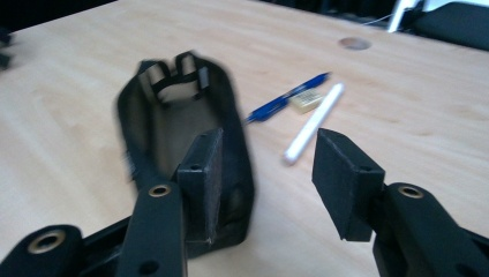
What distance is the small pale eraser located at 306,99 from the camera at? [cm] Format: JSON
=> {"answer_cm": 29.3}
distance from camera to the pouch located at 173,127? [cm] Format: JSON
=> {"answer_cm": 27.9}
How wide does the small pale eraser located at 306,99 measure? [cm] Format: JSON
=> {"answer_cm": 2.3}
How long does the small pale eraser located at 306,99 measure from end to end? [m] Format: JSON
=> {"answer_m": 0.036}
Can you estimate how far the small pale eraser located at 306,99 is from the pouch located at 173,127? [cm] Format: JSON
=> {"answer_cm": 15.5}
